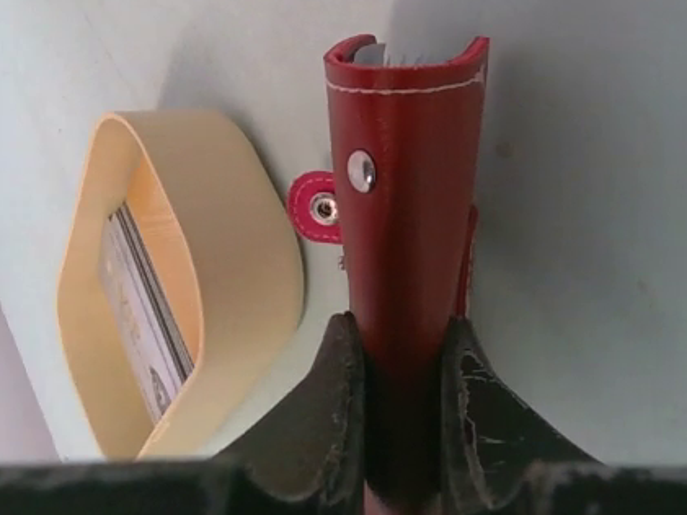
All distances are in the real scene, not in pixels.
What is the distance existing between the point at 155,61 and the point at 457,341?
0.24m

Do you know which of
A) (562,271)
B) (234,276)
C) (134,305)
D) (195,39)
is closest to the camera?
(562,271)

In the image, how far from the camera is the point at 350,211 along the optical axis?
11.3 centimetres

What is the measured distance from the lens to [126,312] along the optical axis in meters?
0.33

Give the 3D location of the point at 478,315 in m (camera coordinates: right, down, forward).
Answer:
(0.037, 0.016, 0.186)

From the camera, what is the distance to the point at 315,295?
0.25 meters

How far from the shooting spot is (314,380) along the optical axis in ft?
0.34

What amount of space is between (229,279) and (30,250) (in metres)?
0.42

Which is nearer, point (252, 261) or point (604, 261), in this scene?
point (604, 261)

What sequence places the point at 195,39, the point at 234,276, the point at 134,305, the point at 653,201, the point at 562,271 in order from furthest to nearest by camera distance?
the point at 134,305, the point at 195,39, the point at 234,276, the point at 562,271, the point at 653,201

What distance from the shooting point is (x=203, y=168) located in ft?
0.79

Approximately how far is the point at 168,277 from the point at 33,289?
380mm

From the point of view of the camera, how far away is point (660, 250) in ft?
0.45

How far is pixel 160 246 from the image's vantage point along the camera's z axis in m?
0.28

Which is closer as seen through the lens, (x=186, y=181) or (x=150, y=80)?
(x=186, y=181)

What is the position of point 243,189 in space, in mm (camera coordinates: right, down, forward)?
(-33, -23, 244)

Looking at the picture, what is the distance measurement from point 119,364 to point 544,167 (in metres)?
0.28

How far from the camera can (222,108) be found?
27.8 centimetres

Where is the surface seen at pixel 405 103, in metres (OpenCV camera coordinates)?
(0.009, -0.022, 0.101)

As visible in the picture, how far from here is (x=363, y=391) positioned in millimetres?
100

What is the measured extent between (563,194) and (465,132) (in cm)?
5.5

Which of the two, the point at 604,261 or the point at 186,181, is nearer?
the point at 604,261

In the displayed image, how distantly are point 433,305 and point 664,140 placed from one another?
0.06 meters
